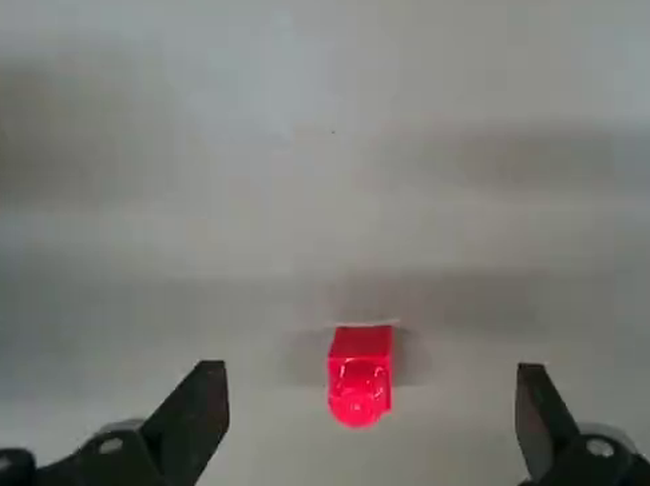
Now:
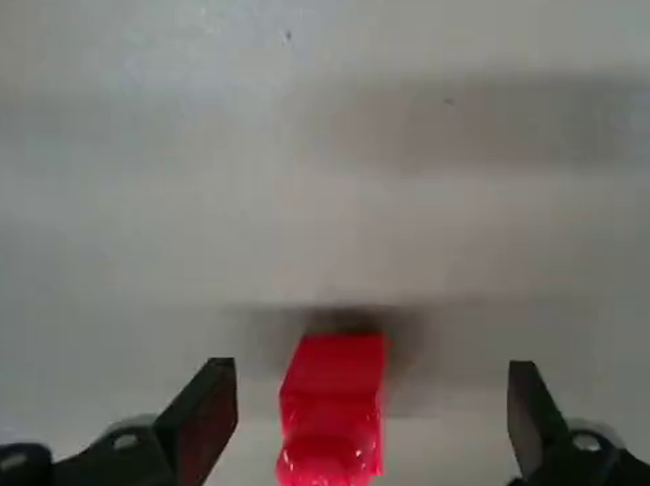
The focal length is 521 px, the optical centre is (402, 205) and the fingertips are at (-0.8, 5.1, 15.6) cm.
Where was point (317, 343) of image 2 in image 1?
[347, 331]
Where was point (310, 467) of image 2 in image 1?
[353, 395]
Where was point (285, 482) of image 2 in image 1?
[336, 407]
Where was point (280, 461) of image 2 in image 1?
[332, 395]
